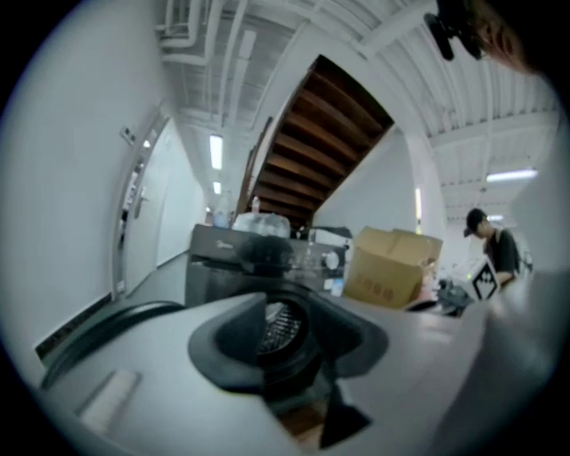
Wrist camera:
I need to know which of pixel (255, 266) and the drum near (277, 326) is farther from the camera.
drum near (277, 326)
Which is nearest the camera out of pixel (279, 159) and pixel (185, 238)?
pixel (279, 159)
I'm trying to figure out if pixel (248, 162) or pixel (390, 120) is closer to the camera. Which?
pixel (390, 120)
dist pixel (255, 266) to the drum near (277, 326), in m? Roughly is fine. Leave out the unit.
0.3
